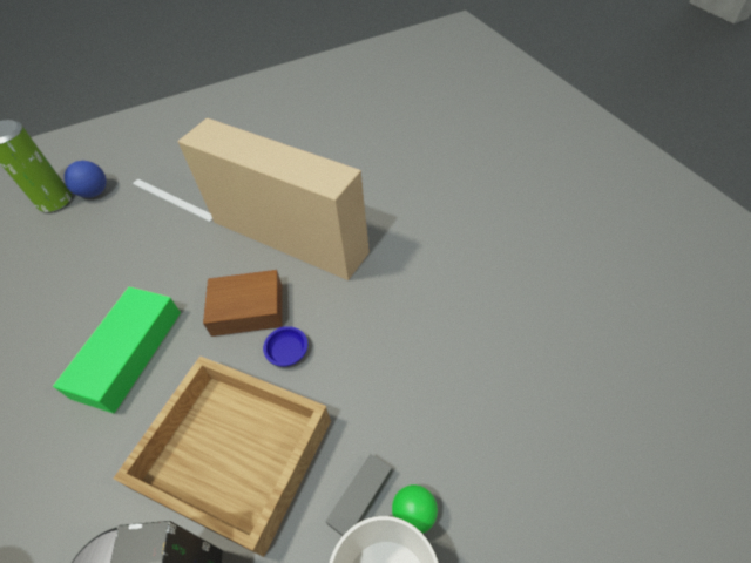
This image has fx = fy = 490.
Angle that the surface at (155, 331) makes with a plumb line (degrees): 1°
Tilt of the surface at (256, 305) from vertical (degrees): 90°
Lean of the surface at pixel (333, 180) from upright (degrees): 90°
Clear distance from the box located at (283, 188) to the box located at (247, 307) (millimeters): 45 millimetres
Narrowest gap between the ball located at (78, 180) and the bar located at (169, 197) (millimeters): 37 millimetres
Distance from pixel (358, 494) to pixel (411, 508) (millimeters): 58 millimetres
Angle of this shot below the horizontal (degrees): 52°
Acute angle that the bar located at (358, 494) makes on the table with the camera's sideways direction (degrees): 56°
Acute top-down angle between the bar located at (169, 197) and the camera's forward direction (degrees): 54°
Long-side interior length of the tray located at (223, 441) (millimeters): 139 millimetres
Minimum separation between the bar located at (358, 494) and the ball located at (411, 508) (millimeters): 18 millimetres
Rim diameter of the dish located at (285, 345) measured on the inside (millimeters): 45 millimetres
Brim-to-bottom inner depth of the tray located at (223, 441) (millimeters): 32 millimetres
